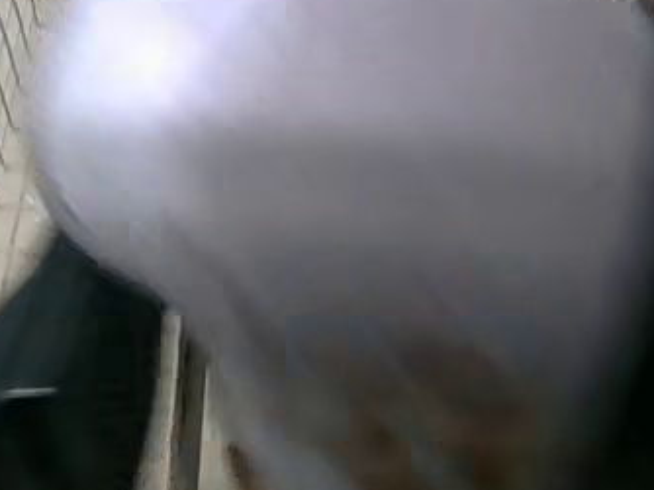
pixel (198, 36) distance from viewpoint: 62mm.
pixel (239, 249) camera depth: 63mm.
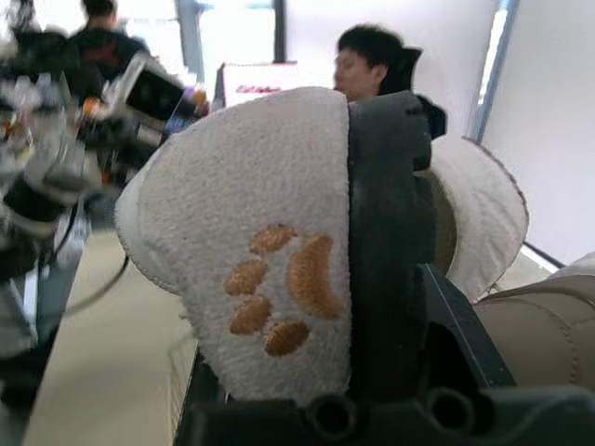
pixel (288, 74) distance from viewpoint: 1160mm.
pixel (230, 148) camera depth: 80mm.
